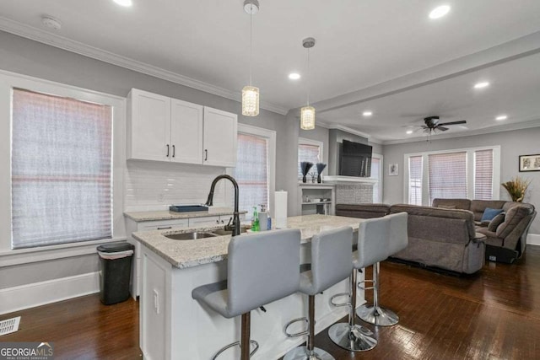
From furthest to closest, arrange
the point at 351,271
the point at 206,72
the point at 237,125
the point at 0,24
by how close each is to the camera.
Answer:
1. the point at 237,125
2. the point at 206,72
3. the point at 0,24
4. the point at 351,271

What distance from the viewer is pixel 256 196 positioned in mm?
4707

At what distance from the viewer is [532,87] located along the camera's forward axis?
3.77m

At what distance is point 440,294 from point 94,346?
11.9 feet

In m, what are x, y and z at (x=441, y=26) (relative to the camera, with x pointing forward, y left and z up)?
(2.44, -1.66, 1.49)

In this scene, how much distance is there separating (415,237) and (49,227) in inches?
190

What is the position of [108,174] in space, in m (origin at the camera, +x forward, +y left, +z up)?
(3.09, 1.98, 0.07)

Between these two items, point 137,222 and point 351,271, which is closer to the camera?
point 351,271

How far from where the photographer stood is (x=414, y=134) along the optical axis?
7.30 metres

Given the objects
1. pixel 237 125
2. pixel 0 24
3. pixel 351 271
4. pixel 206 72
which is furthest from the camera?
pixel 237 125

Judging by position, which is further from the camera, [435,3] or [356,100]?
[356,100]

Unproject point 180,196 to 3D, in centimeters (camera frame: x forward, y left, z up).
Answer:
(372, 132, -25)

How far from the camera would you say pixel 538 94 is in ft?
13.5

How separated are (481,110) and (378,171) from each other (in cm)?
383

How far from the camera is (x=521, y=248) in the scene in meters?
4.57

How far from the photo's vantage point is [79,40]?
279 cm

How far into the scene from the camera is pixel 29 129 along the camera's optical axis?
2.62 metres

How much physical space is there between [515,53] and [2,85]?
205 inches

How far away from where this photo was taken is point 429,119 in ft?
17.6

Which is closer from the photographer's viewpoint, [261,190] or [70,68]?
[70,68]

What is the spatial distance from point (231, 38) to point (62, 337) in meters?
3.18

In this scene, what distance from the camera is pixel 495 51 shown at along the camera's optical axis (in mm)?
2750

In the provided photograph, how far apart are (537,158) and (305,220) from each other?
6635mm
